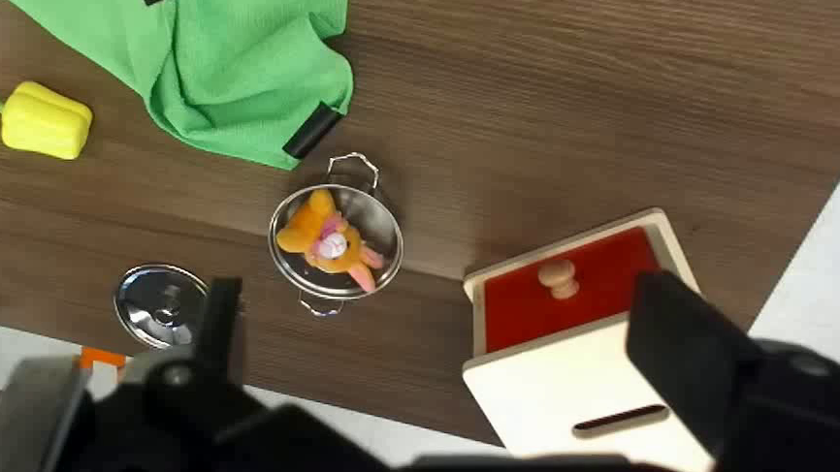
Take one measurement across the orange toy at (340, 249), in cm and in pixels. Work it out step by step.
Physical size ≈ 7.7 cm
Opposite edges: (296, 212), (373, 277)
Apparent size = √((373 − 296)² + (277 − 212)²) = 101 px
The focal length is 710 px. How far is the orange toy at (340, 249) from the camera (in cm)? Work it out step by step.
Distance from the camera = focal length × physical size / apparent size = 710 × 7.7 / 101 = 54.1 cm
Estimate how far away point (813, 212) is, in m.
0.475
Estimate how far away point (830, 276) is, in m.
1.256
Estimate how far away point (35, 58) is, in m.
0.536
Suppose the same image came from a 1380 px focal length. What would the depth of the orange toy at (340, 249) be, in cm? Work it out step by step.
Distance from the camera = focal length × physical size / apparent size = 1380 × 7.7 / 101 = 105.2 cm
